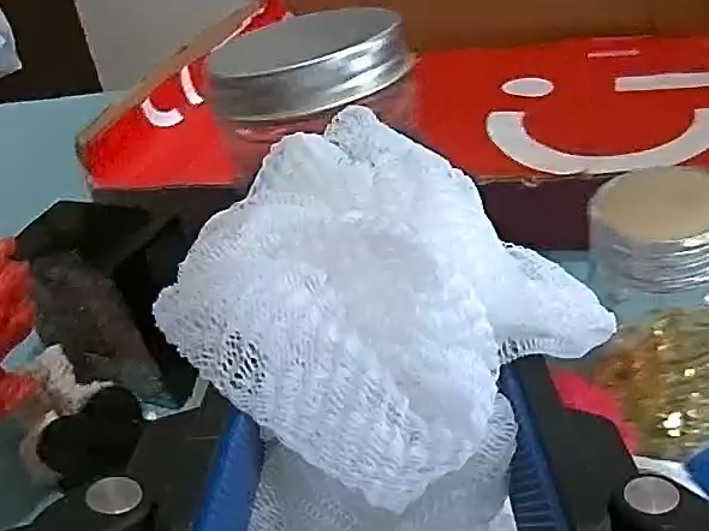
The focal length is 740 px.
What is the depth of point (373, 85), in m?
0.186
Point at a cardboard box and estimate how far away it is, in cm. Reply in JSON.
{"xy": [585, 1], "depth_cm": 49.2}
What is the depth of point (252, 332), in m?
0.100
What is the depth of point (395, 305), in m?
0.103
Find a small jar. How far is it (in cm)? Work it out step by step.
Location: (285, 77)
Opposite edges: (214, 115), (414, 57)
Size in the image = sqrt((414 - 214)**2 + (115 - 57)**2) = 208 px
True size ~ 5.5 cm
Depth = focal length * true size / size in the image = 740 * 5.5 / 208 = 19.6 cm
